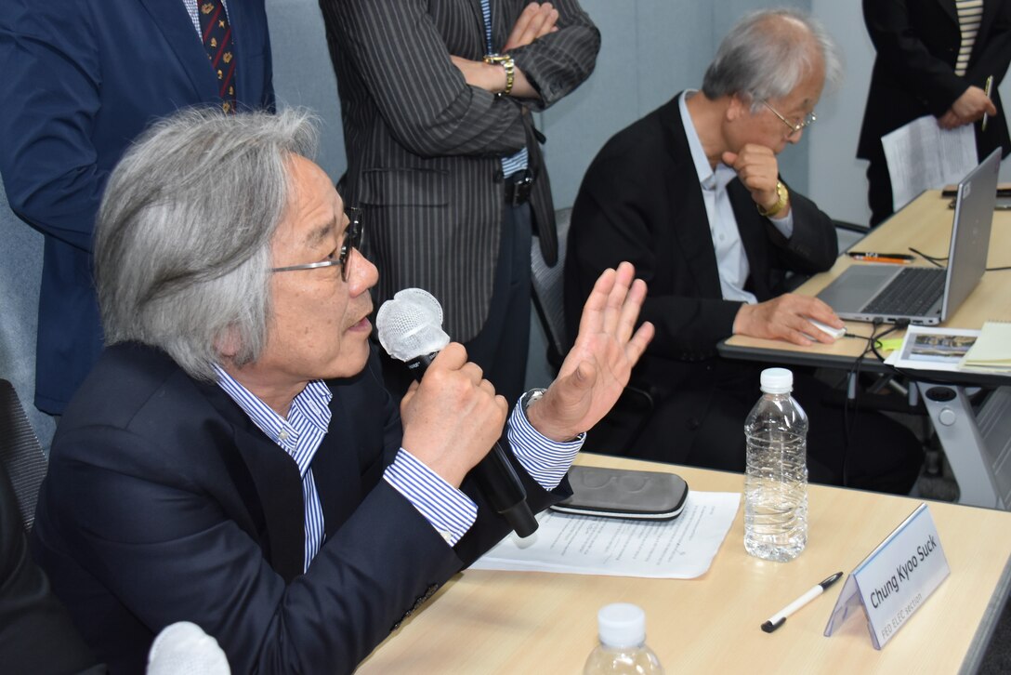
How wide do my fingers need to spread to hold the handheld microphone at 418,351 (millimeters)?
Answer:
47
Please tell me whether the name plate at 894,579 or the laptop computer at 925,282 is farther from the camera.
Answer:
laptop computer
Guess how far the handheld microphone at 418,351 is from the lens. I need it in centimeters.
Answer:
157.6
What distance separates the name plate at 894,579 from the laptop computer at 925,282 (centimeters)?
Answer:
112.0
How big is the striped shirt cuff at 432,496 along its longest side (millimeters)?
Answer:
96
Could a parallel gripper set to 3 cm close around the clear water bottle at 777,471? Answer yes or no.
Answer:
No
